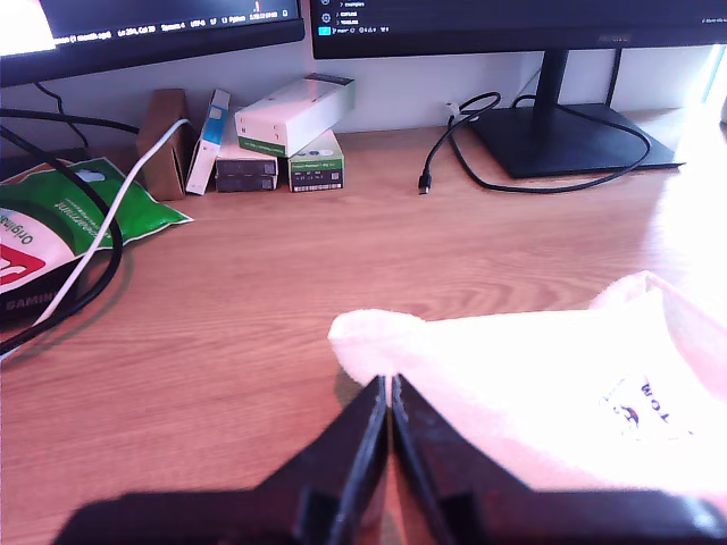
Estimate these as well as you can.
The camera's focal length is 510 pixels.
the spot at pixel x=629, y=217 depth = 43.6 cm
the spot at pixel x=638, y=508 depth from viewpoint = 5.4 cm
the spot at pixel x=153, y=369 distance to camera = 28.8 cm
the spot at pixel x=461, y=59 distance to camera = 58.1 cm
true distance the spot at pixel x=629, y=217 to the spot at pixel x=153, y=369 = 38.5 cm
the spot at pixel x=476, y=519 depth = 5.4 cm
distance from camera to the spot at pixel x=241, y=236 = 40.4 cm
